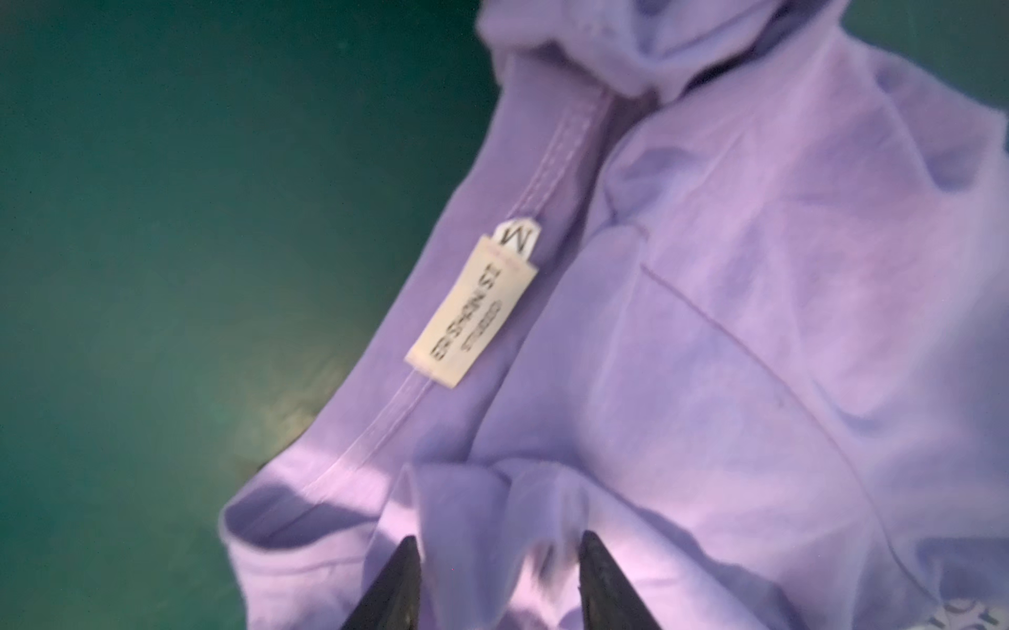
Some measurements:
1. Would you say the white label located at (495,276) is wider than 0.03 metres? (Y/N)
N
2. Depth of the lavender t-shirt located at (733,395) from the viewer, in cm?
10.5 centimetres
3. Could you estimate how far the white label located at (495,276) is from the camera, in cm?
9.8 centimetres
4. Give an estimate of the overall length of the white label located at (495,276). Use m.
0.042 metres
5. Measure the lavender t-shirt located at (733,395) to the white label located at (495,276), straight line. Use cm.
7.8 centimetres
